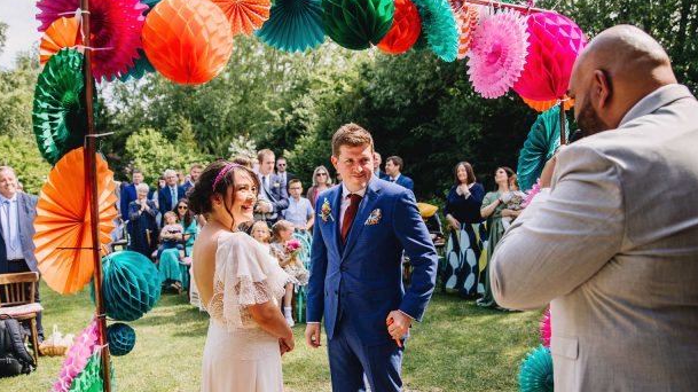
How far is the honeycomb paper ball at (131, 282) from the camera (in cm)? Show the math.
Opposite edges: (130, 250), (130, 321)
Real span ≈ 33.4 cm
Span in the image = 321 - 250 = 71 px
Focal length ≈ 540 px
Depth = focal length * real span / span in the image = 540 * 33.4 / 71 = 254.0 cm
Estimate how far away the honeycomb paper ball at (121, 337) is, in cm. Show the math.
Opposite edges: (120, 322), (120, 356)
Real span ≈ 16.7 cm
Span in the image = 356 - 322 = 34 px
Depth = focal length * real span / span in the image = 540 * 16.7 / 34 = 265.2 cm
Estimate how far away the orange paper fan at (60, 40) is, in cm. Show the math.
Opposite edges: (78, 17), (41, 65)
Real span ≈ 26.9 cm
Span in the image = sqrt((78 - 41)^2 + (65 - 17)^2) = 61 px
Depth = focal length * real span / span in the image = 540 * 26.9 / 61 = 238.1 cm
